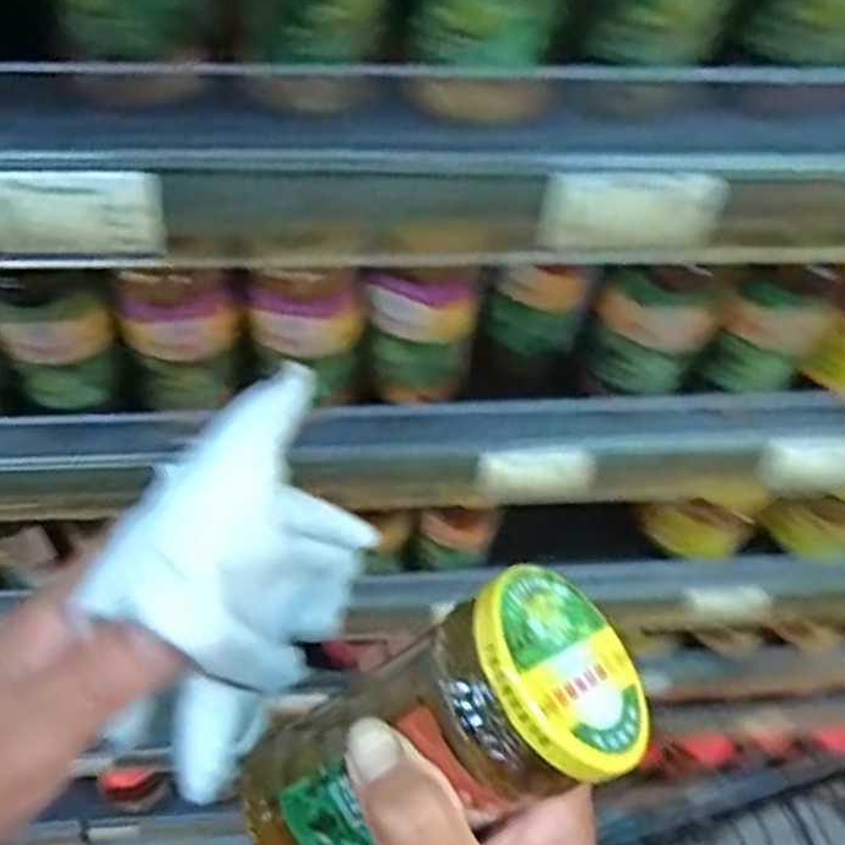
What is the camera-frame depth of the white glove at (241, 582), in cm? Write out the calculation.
Edges: (294, 363), (199, 804)
Actual size across the line of sight ≈ 15.7 cm
Apparent size = √((294 - 199)² + (804 - 363)²) = 451 px
Focal length ≈ 820 px
Depth = focal length · actual size / apparent size = 820 · 15.7 / 451 = 28.5 cm
